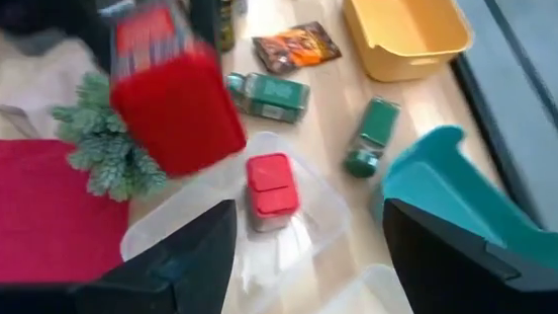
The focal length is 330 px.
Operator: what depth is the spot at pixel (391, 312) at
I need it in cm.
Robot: The spot at pixel (391, 312) sits about 38.5cm away.
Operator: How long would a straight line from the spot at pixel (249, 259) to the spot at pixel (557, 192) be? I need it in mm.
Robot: 1742mm or so.
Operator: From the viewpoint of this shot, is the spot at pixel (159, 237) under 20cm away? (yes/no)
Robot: No.
